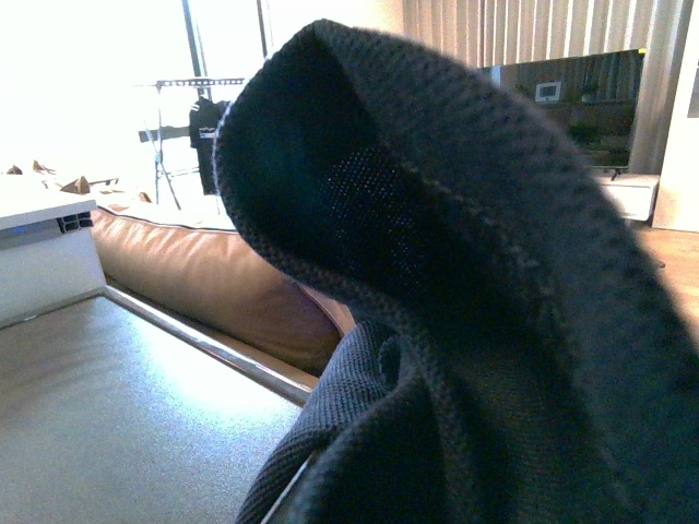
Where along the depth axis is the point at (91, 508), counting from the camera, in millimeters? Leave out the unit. 249
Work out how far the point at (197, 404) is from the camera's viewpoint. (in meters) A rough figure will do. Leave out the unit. 0.33
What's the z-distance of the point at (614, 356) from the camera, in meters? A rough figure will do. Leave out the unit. 0.06
